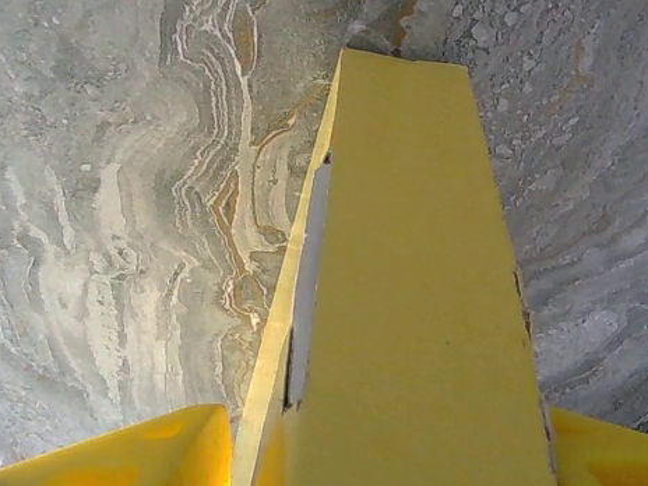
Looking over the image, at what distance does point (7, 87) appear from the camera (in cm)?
12.9

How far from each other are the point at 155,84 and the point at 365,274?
0.081 metres

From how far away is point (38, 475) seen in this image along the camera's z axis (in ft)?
0.230

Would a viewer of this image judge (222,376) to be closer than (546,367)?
Yes

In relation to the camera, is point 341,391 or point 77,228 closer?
point 341,391

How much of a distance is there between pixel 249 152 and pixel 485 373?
0.097m

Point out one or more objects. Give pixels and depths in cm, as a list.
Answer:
- box (408, 307): 7.8 cm

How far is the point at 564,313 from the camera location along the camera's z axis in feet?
0.729

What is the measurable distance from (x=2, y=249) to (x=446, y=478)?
0.156 m

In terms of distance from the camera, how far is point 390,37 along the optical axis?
127mm

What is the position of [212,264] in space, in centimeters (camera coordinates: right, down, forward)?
(-3.6, 0.7, 18.2)

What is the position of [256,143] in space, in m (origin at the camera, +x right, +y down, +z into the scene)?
(-0.018, -0.027, 0.147)

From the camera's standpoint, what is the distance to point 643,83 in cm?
14.1

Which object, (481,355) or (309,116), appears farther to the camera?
(309,116)

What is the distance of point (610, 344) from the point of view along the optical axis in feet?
0.804

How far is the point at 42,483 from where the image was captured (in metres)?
0.069

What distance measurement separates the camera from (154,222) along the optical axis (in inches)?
6.53

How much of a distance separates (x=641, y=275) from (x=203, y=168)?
0.170 m
